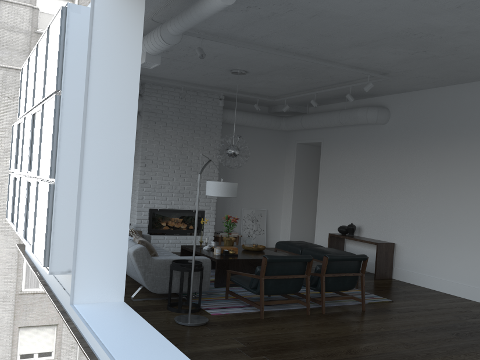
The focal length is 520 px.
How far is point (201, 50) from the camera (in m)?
6.034
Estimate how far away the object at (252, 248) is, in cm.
826.7
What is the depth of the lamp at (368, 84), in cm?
738.8
